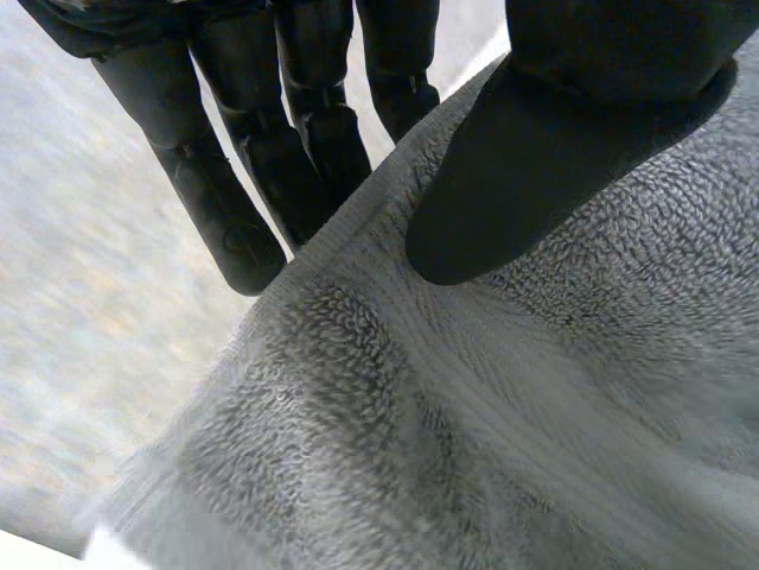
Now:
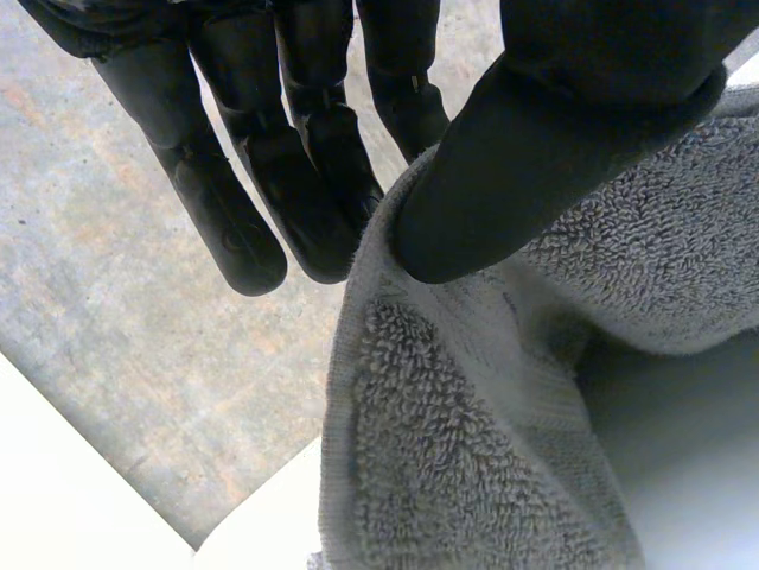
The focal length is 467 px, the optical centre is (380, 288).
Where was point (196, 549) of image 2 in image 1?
[80, 556]
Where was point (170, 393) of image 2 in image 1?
[0, 405]
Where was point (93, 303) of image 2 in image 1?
out of view
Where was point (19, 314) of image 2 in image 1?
out of view
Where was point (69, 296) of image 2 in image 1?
out of view
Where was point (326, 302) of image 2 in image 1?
[173, 267]
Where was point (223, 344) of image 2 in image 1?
[58, 336]
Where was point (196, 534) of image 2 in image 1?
[76, 542]
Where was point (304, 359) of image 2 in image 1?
[160, 332]
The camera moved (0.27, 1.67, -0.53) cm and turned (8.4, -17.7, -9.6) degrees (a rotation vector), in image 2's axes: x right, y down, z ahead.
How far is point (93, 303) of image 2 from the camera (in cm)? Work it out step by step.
In image 1: out of view, so can't triangulate
Depth ≈ 60.4 cm
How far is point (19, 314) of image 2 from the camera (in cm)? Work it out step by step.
In image 1: out of view, so can't triangulate
Depth ≈ 58.8 cm
